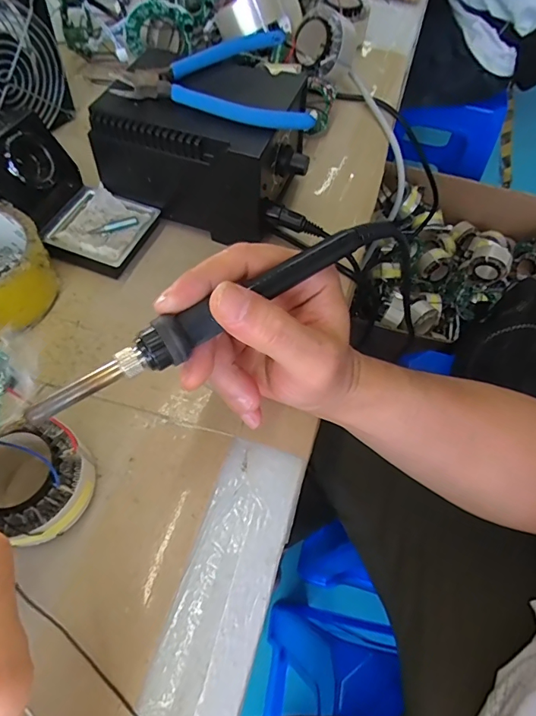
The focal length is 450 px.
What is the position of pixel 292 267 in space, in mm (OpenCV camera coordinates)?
(12, -43, 214)

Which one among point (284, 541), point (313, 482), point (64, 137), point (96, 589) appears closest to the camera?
point (96, 589)

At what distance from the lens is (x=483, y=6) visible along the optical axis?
85.6 centimetres

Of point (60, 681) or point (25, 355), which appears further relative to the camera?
point (25, 355)

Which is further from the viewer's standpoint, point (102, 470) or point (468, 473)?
point (468, 473)

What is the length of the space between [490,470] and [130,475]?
24.0 cm

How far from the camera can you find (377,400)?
0.27 m

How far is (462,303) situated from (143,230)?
0.65 m

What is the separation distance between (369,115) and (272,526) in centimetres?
43.2

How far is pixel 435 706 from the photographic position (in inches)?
14.41

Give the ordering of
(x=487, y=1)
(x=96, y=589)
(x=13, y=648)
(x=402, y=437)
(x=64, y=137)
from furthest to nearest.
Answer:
(x=487, y=1) > (x=64, y=137) > (x=402, y=437) > (x=96, y=589) > (x=13, y=648)

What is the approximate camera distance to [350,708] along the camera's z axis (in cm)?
45.0

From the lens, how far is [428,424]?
0.955 feet

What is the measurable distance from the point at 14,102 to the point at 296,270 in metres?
0.34

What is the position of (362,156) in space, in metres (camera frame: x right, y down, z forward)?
(0.097, -0.206, 0.458)

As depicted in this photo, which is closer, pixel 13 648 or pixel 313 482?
pixel 13 648

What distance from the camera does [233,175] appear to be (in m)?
0.32

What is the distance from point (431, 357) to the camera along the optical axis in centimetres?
69.0

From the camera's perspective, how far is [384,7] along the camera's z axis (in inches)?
24.25

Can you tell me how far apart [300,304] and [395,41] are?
2.071 feet

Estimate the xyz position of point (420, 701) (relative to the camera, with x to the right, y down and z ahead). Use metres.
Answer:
(0.126, 0.284, 0.370)

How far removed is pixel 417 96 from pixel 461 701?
113.1 cm

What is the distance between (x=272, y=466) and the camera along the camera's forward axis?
0.29 m
